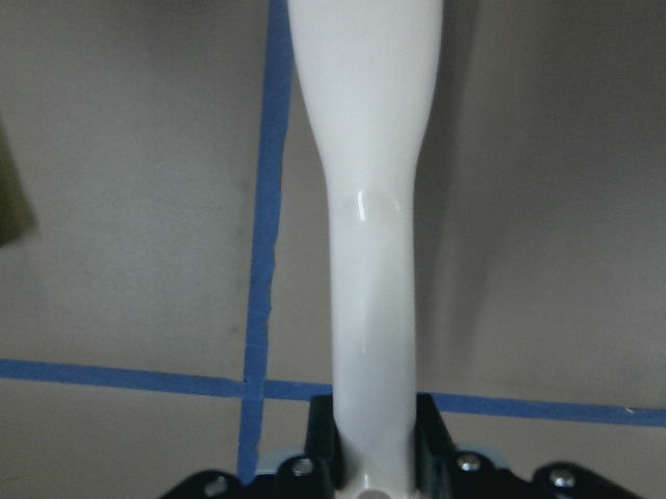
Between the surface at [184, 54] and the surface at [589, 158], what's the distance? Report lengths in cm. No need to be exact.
16 cm

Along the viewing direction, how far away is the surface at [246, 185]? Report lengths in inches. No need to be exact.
7 in

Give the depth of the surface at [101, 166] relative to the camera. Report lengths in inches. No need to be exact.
7 in

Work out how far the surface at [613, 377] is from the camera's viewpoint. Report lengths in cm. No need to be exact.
22 cm

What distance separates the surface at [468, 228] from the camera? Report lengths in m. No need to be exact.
0.19 m

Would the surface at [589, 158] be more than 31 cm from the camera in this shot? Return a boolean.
false

